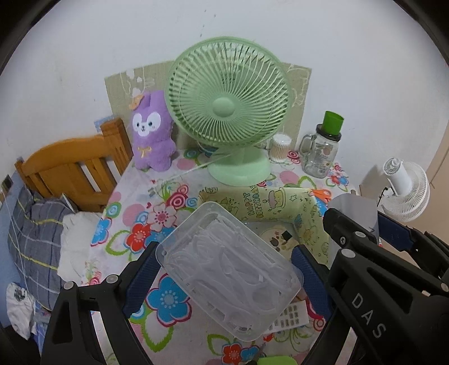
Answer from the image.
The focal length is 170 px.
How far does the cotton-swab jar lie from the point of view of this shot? 17.9 inches
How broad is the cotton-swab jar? 2.2 inches
